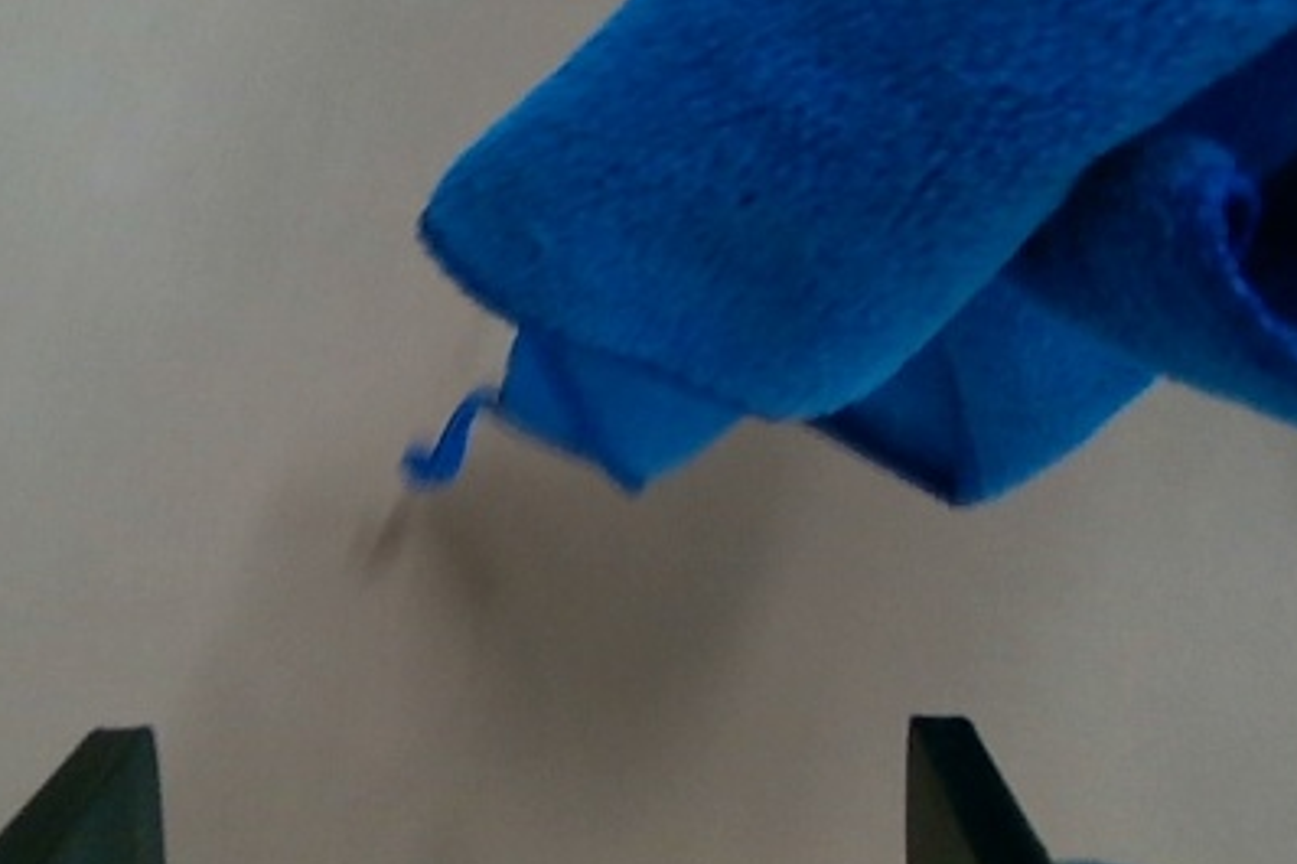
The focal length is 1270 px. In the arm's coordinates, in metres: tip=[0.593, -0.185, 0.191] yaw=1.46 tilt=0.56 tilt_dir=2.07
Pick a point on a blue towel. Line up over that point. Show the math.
Blue towel: at (1191, 27)
Spot straight below the gripper: (247, 657)
Offset right in the picture ≈ 0.045 m
Offset up in the picture ≈ 0.081 m
Picture right, in the arm's axes = (cos(yaw), sin(yaw)) = (cos(1.46), sin(1.46)) = (0.111, 0.994)
Picture up, in the arm's axes = (-sin(yaw), cos(yaw)) = (-0.994, 0.111)
Move = offset right * picture right + offset up * picture up = 0.045 * (0.111, 0.994) + 0.081 * (-0.994, 0.111) = (-0.076, 0.054) m
Goal = tip + move = (0.593, -0.185) + (-0.076, 0.054) = (0.517, -0.131) m
Length of the move = sqrt((-0.076)^2 + 0.054^2) = 0.093 m
Lined up already (within 0.02 m)? 0.093 >= 0.02, so no
